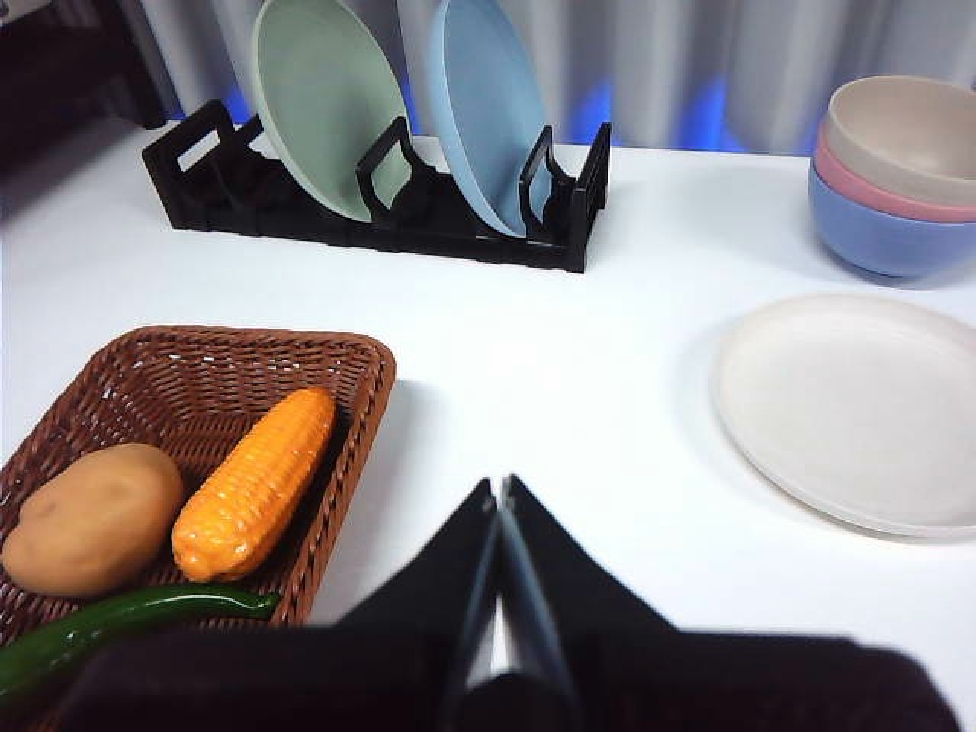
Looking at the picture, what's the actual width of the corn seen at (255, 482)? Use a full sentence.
The corn seen at (255, 482) has a width of 0.046 meters.
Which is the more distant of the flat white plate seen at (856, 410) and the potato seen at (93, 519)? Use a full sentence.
Looking at the flat white plate seen at (856, 410) and the potato seen at (93, 519), the one further back is the flat white plate.
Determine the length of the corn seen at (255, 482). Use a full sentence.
At its longest, the corn seen at (255, 482) measures roughly 0.127 meters.
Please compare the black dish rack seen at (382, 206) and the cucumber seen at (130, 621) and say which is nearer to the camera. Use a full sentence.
Comparing how far the black dish rack seen at (382, 206) and the cucumber seen at (130, 621) are from the camera, the nearer is the cucumber.
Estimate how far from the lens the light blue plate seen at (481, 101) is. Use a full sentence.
The light blue plate seen at (481, 101) has a depth from the camera of 0.585 meters.
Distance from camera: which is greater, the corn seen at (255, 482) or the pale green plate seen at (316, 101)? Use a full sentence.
Of the corn seen at (255, 482) and the pale green plate seen at (316, 101), the one with the larger depth is the pale green plate.
